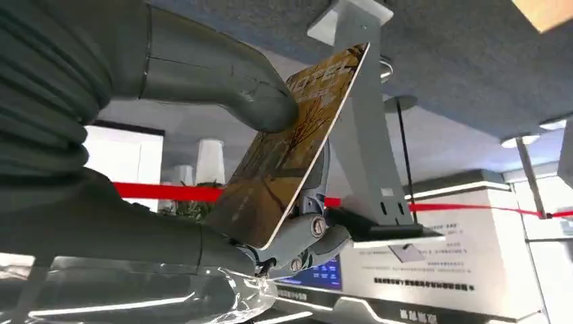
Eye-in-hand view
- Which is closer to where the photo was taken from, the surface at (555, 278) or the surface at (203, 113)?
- the surface at (203, 113)
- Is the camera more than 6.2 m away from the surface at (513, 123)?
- nope
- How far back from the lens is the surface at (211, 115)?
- about 2.34 m
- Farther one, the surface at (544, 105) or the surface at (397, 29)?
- the surface at (544, 105)
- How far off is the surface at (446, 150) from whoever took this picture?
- about 3.59 m
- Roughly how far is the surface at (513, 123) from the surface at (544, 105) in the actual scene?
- about 0.37 m
